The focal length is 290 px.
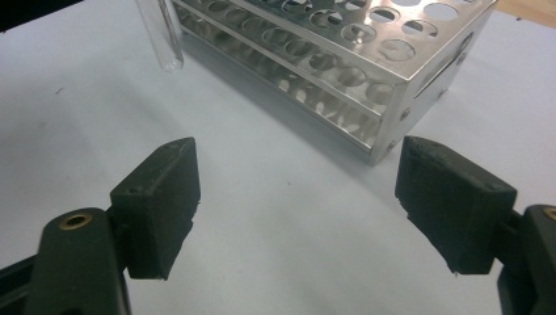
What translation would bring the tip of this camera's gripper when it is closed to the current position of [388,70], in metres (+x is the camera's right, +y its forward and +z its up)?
(0.046, 0.027, 0.049)

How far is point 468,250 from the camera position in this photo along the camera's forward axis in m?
0.073

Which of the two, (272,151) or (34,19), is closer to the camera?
(272,151)

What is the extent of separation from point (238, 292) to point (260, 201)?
0.180 ft

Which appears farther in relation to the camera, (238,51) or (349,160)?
(238,51)

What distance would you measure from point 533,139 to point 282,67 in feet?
0.609

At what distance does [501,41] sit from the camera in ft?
0.849

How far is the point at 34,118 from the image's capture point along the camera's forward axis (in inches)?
9.45

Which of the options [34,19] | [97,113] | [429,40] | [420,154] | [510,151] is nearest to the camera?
[420,154]

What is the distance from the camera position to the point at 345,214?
0.578 ft

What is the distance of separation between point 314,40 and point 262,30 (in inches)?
2.51

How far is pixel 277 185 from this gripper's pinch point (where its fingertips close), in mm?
80

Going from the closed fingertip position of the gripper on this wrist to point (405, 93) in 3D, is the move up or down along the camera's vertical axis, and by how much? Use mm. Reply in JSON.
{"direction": "up", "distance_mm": 39}

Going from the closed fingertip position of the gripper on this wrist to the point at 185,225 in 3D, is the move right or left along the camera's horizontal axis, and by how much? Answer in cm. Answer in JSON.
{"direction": "left", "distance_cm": 3.7}

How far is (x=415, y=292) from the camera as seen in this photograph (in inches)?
5.89

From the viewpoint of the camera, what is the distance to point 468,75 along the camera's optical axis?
23.7 cm

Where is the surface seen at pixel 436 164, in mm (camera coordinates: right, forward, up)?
(45, 82, -2)

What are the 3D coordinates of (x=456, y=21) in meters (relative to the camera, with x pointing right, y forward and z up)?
(0.099, 0.157, 0.075)

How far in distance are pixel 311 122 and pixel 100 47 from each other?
239 mm

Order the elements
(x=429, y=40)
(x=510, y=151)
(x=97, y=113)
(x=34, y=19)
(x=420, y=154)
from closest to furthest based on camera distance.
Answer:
(x=420, y=154) < (x=429, y=40) < (x=510, y=151) < (x=97, y=113) < (x=34, y=19)

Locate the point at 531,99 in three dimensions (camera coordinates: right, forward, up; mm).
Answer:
(196, 218, 45)

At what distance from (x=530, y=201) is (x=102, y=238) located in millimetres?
223

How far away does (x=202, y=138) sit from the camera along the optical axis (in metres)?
0.217

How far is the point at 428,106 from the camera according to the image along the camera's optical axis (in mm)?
209

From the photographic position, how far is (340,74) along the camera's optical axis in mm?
182

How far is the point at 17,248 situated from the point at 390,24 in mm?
260
